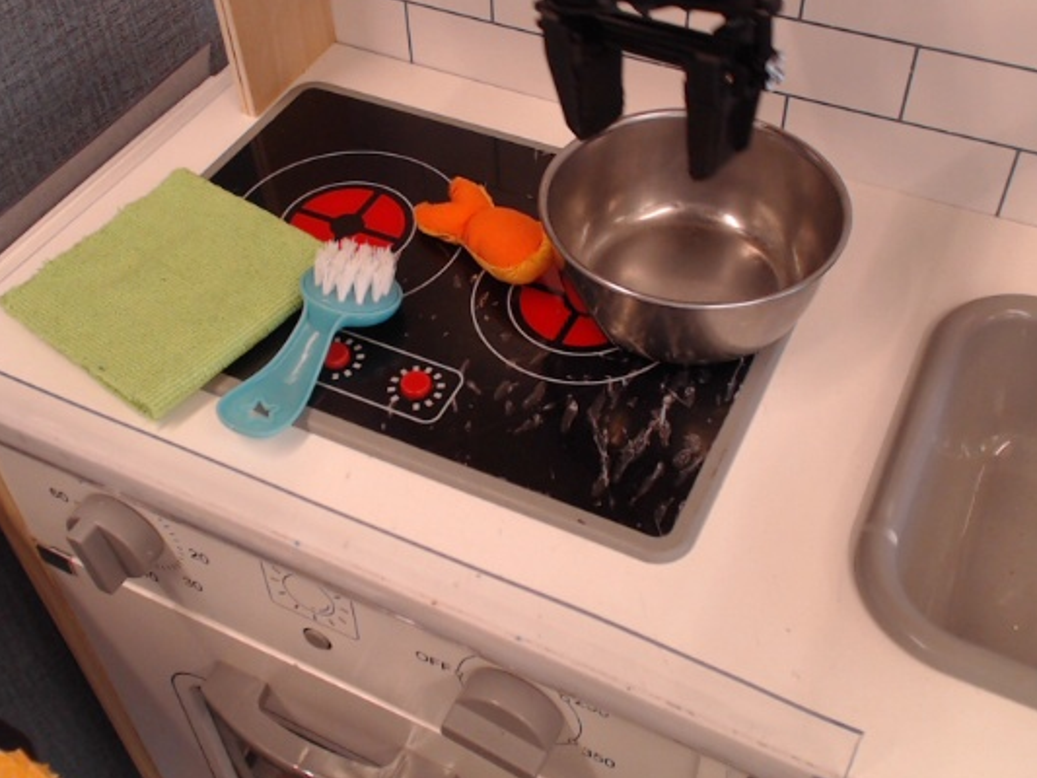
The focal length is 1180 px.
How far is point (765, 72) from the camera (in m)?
0.387
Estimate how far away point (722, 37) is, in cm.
38.6
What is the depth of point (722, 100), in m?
0.391
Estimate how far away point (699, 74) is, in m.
0.389
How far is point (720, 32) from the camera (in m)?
0.386
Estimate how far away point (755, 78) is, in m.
0.386
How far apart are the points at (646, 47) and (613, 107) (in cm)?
5.0
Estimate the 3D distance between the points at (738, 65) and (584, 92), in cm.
7.4
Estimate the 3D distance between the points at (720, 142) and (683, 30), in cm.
4.1
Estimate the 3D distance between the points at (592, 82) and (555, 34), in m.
0.026
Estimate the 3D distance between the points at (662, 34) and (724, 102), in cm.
3.6
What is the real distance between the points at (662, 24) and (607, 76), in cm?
4.3
